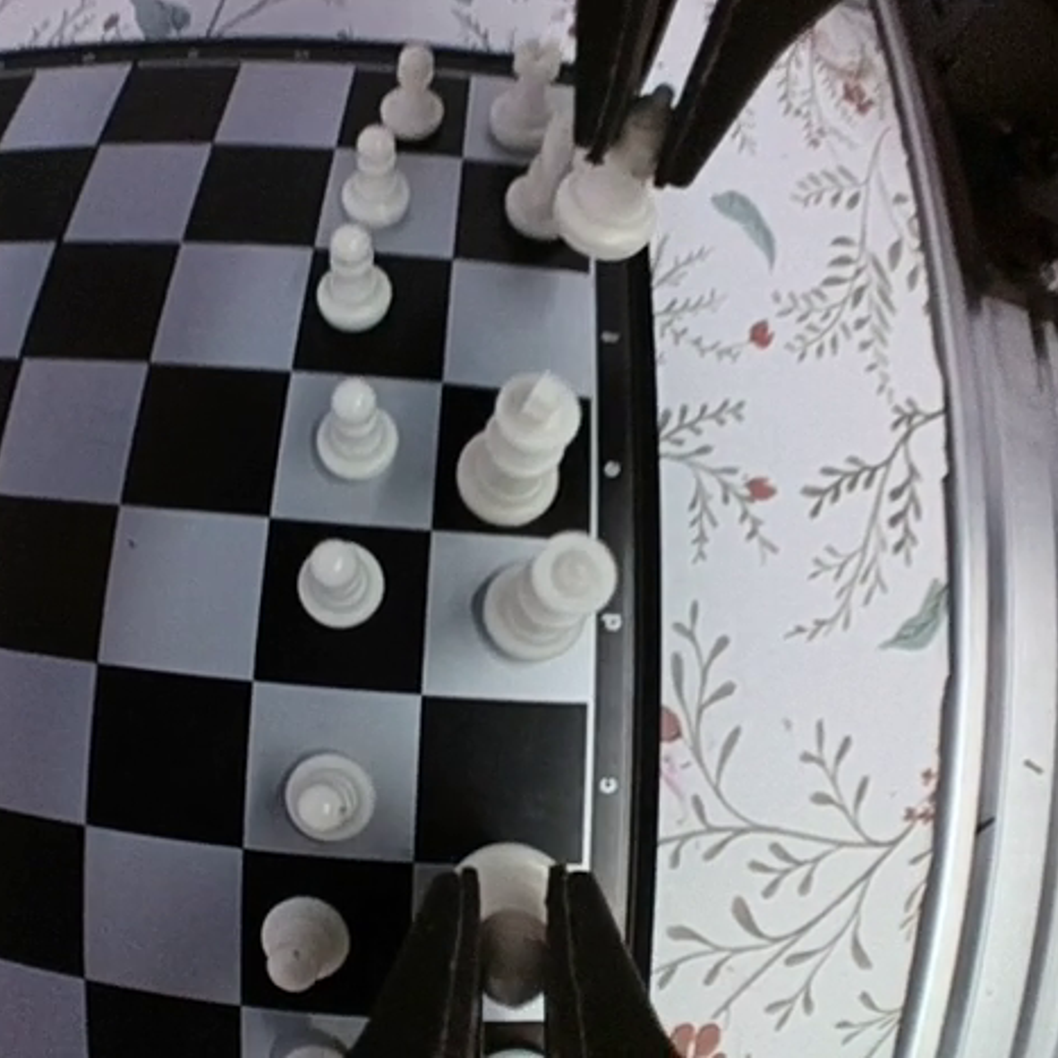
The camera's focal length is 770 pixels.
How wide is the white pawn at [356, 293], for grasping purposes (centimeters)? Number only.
1.4
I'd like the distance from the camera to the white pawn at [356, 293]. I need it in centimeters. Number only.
15.2
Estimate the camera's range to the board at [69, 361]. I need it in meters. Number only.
0.148
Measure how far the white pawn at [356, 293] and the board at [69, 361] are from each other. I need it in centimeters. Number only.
6.6
